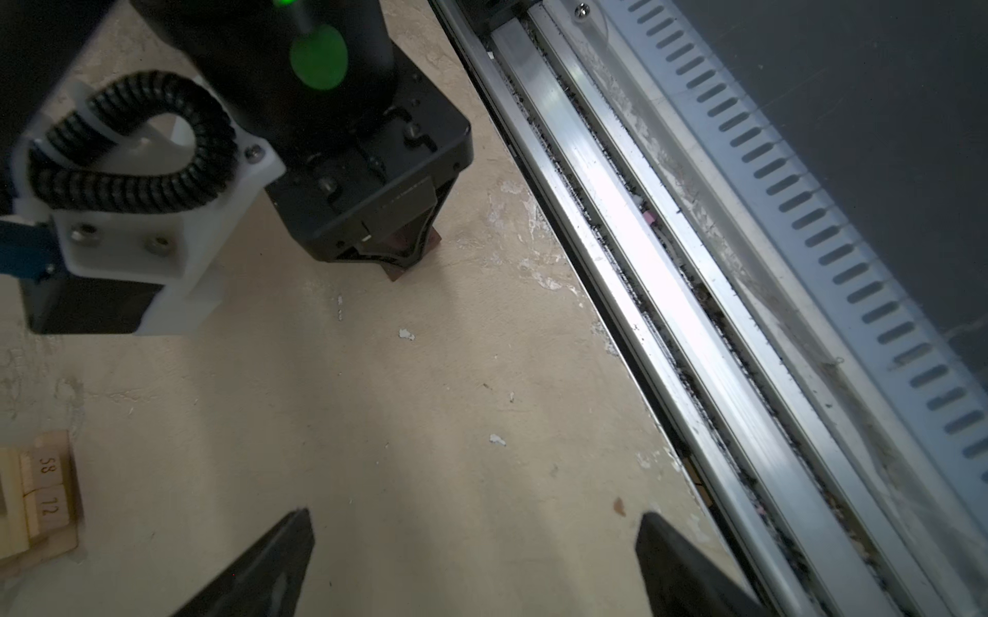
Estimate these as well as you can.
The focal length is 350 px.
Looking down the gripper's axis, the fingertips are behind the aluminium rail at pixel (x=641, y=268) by 5.0 inches.
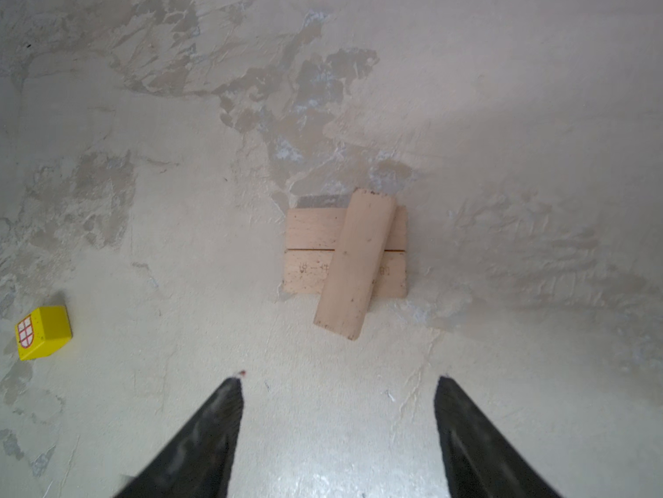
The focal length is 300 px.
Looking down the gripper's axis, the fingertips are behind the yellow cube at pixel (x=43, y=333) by 4.3 inches.
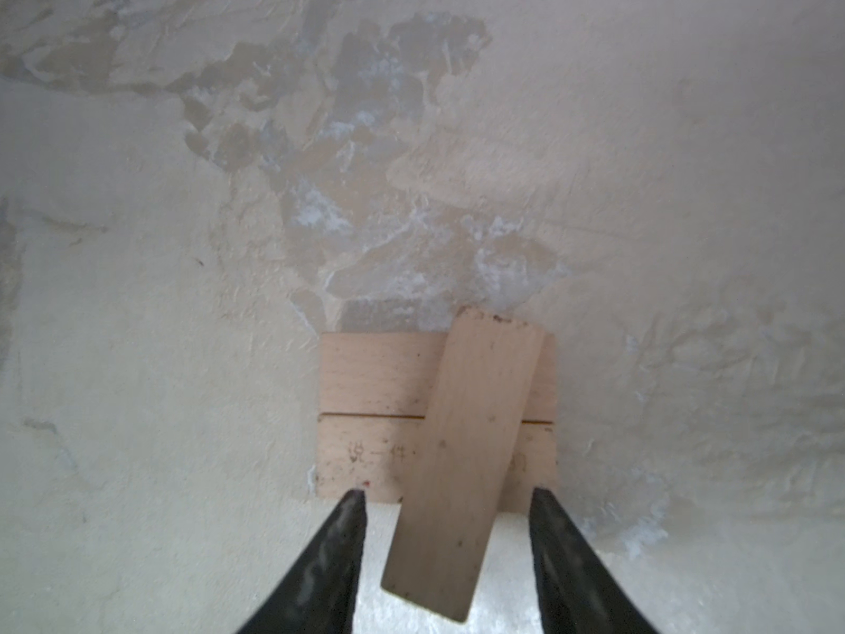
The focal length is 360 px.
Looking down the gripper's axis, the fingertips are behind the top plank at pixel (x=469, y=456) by 0.3 inches.
